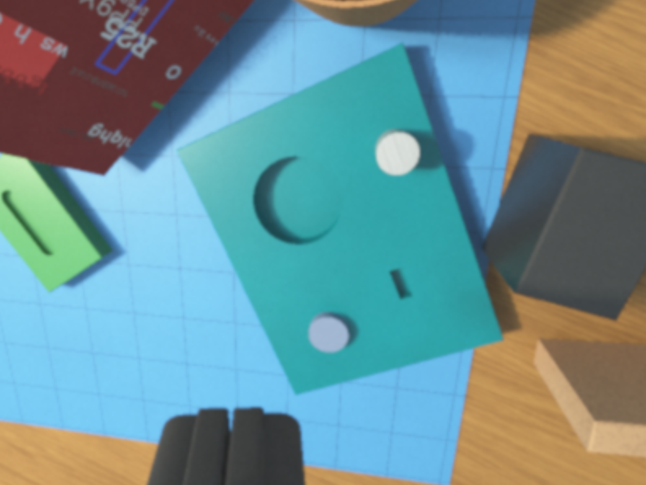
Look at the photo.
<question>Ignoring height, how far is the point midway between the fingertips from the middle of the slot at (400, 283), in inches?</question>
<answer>2.1 inches</answer>
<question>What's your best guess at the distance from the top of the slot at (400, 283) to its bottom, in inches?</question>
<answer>0.3 inches</answer>
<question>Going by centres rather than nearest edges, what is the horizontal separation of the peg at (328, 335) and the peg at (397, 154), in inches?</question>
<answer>4.1 inches</answer>
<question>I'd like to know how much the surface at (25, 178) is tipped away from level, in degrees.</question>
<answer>0°</answer>
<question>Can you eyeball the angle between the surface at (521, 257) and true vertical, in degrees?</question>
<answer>1°</answer>
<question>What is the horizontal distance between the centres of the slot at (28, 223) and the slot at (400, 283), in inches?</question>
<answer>8.5 inches</answer>
